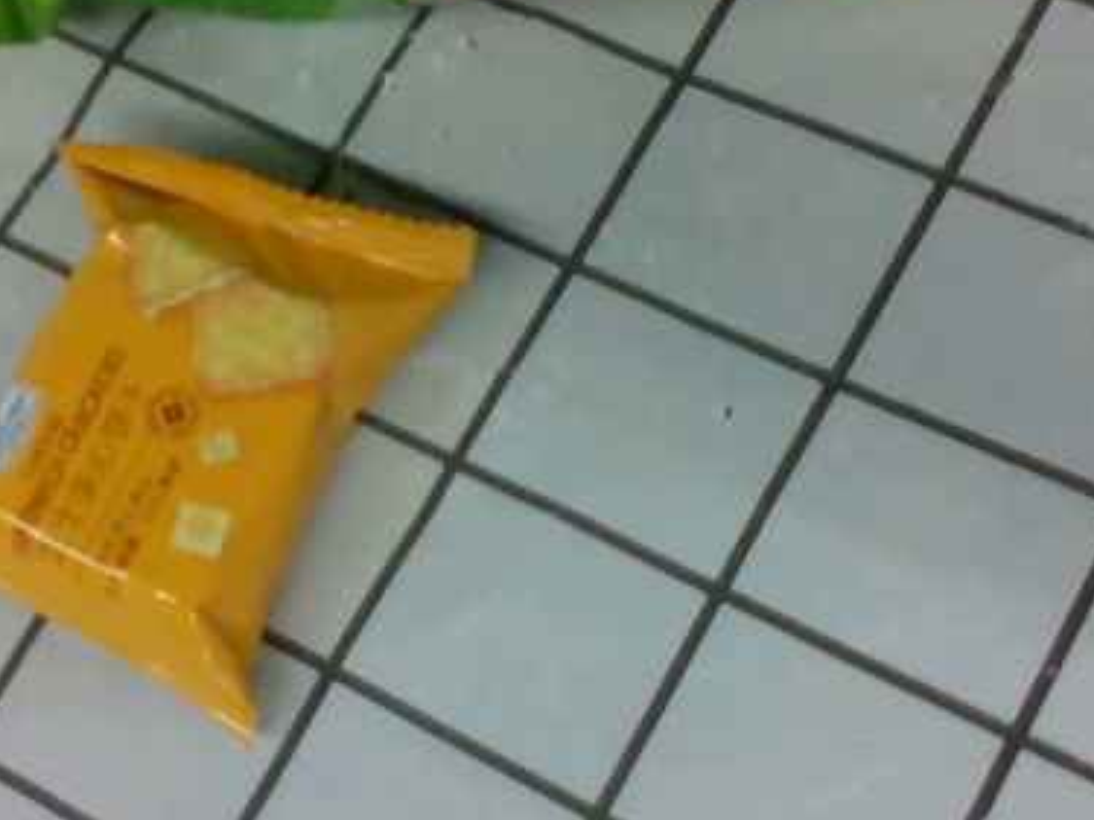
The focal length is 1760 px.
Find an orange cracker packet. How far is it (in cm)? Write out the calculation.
Location: (158, 445)
Edges: (68, 625), (275, 187)
Apparent size = √((275 - 68)² + (625 - 187)²) = 484 px
Real size ≈ 7.6 cm
Distance = focal length × real size / apparent size = 1760 × 7.6 / 484 = 27.6 cm
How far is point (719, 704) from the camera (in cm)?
26.4
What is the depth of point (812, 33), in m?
0.30
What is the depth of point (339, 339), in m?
0.27
